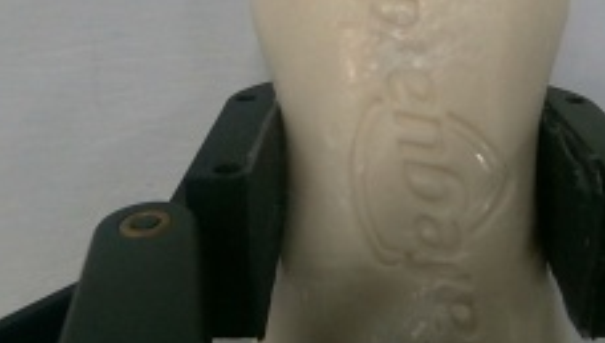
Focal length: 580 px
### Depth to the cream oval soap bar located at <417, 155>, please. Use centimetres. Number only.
7.3

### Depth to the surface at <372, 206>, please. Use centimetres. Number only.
7.4

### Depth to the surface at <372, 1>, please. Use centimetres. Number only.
7.3

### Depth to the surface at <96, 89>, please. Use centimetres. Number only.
11.8

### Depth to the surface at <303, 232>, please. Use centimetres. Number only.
8.0

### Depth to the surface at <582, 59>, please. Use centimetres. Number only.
11.0

